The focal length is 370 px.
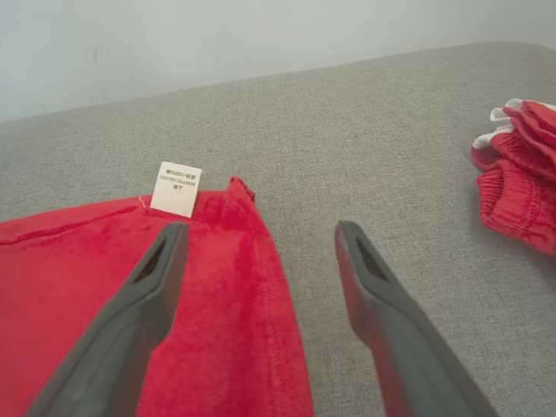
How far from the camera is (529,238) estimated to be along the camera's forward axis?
18.1 cm

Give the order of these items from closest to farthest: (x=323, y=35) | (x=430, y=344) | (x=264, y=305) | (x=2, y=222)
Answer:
(x=430, y=344) < (x=264, y=305) < (x=2, y=222) < (x=323, y=35)

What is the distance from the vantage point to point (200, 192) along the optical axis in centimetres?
24.0

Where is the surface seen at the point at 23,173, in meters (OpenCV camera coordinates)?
(-0.208, -0.028, 0.297)

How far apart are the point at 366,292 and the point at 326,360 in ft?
0.343

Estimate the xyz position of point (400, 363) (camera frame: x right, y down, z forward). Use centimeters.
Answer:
(2.3, 2.9, 7.1)

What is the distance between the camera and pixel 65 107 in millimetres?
563

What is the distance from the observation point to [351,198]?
0.238m

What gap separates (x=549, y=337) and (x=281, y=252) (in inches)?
5.34

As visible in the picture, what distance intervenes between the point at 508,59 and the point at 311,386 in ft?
1.227

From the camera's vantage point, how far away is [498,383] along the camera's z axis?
165 millimetres

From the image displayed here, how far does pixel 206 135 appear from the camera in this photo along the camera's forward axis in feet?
1.010

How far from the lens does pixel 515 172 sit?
202 millimetres

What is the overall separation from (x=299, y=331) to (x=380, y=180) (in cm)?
11.5

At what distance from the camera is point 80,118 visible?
1.232 ft

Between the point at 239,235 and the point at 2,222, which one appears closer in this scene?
the point at 239,235

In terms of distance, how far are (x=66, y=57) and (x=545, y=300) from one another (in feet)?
1.966

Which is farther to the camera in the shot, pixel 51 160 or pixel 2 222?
pixel 51 160

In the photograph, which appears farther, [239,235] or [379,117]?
[379,117]

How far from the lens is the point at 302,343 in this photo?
0.599ft

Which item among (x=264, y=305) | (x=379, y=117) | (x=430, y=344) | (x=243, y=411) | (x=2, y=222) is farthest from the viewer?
(x=379, y=117)

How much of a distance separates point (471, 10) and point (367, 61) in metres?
0.241

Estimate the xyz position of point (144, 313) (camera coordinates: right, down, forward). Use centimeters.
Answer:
(-2.8, 2.2, 7.8)
